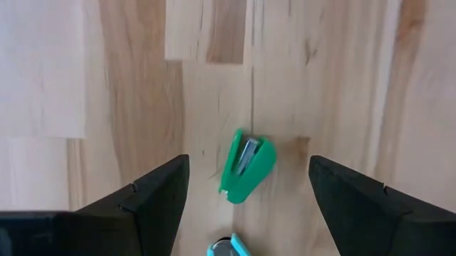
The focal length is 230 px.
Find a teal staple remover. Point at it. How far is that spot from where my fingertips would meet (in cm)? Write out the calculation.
Where the fingertips would meet: pixel (251, 170), depth ~ 11.0 cm
Teal staple remover: pixel (252, 156), depth ~ 14.1 cm
Ahead = object depth - fingertip depth = 14.1 - 11.0 = 3.1 cm
Right of the fingertips ~ 0.4 cm
Down from the fingertips ~ -0.3 cm
Total distance = sqrt(ahead**2 + right**2 + down**2) = sqrt(3.1**2 + 0.4**2 + (-0.3)**2) = 3.1 cm
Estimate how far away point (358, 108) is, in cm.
15.3
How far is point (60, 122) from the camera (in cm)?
13.9
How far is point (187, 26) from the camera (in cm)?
14.0
